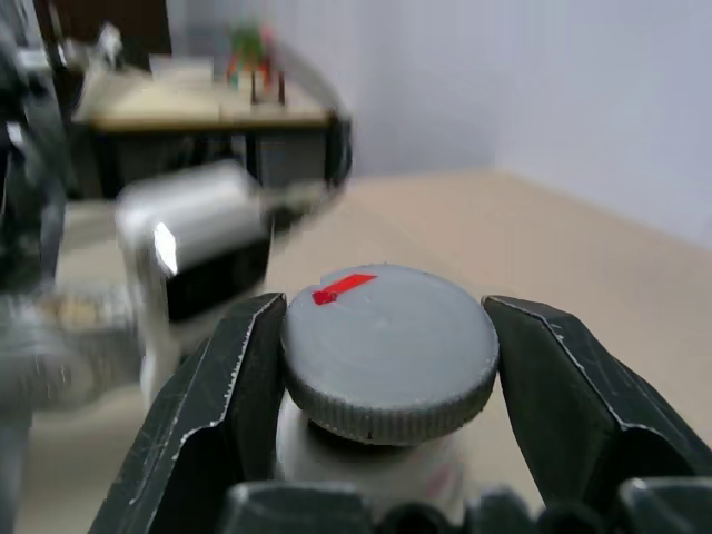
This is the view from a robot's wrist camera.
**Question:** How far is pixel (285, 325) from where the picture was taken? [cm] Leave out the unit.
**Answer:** 9.6

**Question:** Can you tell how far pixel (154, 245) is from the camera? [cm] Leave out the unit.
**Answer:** 14.2

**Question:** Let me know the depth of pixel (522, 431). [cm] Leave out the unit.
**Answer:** 8.6

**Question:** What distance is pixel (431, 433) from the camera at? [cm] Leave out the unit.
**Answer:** 7.8

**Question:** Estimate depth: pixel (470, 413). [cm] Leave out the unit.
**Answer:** 8.2

